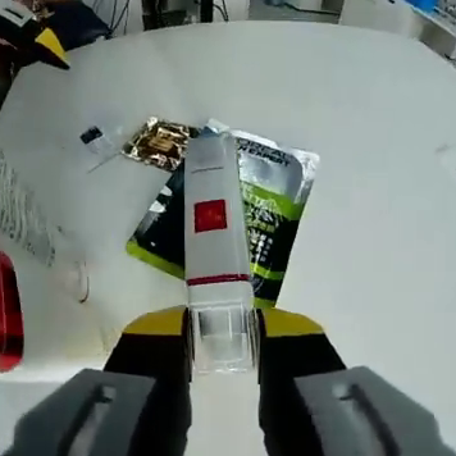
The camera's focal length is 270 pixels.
To pan the camera from the gold sachet at (158, 141) toward the green pouch, which way should it not turn, left or right?
A) right B) left
Answer: B) left
Would an on-camera flash light the white bottle at (214, 254) less strongly than the gold sachet at (158, 141)?
A) yes B) no
Answer: B) no
To make the green pouch bump the gold sachet at (158, 141) by a sideways shove, should the shove go leftward or rightward, as the camera sees it?
A) leftward B) rightward
Answer: A) leftward
Scanning the photo from top to bottom, do you reach the gold sachet at (158, 141) after the white bottle at (214, 254)?
A) yes B) no
Answer: B) no
Suppose a radar at the camera lens pinged once. Would the echo off the green pouch arrive after the echo off the white bottle at (214, 254)?
A) yes B) no
Answer: A) yes
